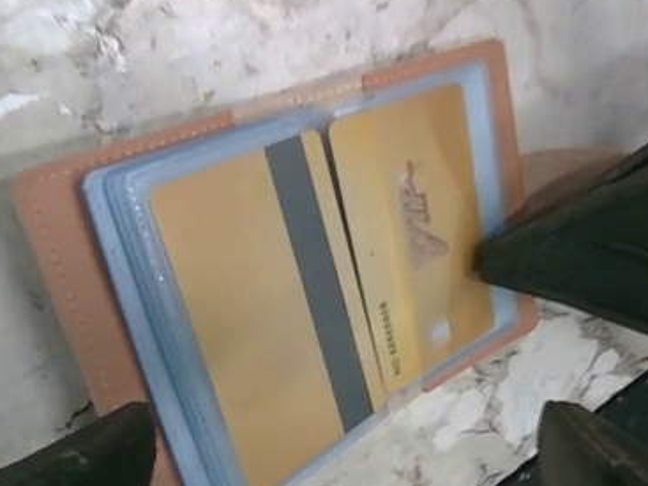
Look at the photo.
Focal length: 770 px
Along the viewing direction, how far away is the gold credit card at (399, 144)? 225 millimeters
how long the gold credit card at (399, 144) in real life 85 millimeters
